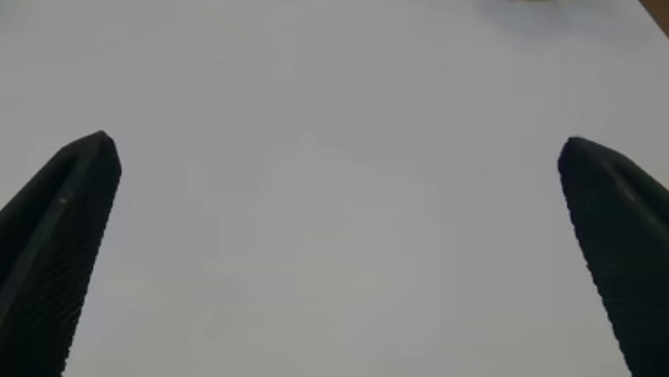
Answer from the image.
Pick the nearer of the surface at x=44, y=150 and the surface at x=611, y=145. The surface at x=44, y=150.
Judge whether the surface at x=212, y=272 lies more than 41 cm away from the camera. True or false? False.
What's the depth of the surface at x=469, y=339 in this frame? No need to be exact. 26 cm.
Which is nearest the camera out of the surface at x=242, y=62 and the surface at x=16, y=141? The surface at x=16, y=141.
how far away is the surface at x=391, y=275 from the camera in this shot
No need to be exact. 27 cm.
